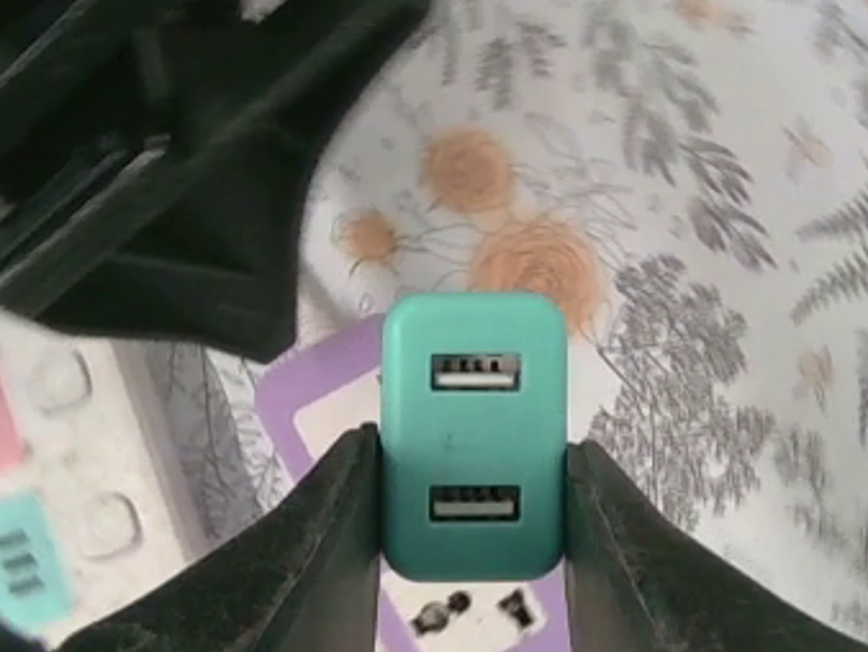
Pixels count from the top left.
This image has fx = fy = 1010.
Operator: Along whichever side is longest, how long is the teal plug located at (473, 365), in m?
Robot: 0.039
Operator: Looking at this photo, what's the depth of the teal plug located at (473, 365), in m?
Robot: 0.139
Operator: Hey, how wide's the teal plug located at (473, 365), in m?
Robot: 0.025
